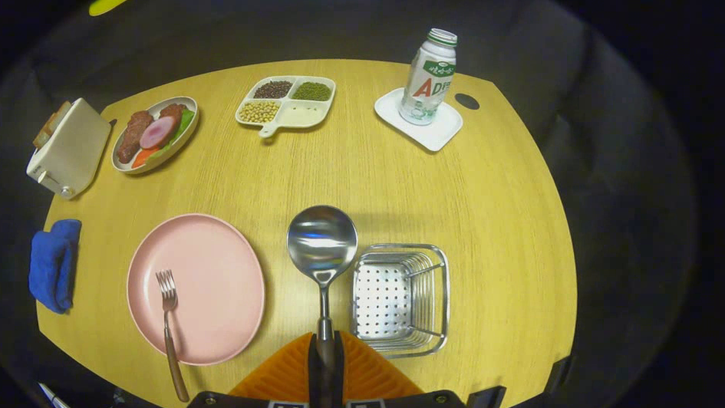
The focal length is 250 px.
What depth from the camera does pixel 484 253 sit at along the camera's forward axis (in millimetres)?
297

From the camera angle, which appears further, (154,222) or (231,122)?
(231,122)

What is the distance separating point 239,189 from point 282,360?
27.7 cm

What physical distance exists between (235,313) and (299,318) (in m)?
0.073

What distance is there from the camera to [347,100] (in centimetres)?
41.6

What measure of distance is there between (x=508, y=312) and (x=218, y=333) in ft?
1.186

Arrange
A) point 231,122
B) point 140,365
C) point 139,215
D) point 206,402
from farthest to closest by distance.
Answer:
point 231,122 > point 139,215 > point 140,365 > point 206,402

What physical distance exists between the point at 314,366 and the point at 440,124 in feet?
1.374

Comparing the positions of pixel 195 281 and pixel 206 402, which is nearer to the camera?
pixel 206 402

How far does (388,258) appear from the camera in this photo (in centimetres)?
27.0

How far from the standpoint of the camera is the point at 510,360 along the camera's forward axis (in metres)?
0.227

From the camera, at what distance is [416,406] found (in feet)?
0.173

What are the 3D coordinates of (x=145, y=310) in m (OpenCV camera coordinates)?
(-0.272, 0.146, 0.201)

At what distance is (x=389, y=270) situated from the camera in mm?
276

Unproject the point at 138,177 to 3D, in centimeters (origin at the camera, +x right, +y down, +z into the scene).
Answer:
(-38.1, -7.2, 30.8)

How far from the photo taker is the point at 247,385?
0.066 meters

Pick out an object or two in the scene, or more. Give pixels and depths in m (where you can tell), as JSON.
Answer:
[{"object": "spoon", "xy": [322, 245], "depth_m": 0.143}, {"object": "wire cutlery holder", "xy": [400, 299]}, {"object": "pink plate", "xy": [214, 272], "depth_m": 0.248}, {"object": "fork", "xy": [173, 350], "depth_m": 0.169}]

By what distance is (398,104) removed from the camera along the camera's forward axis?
16.24 inches
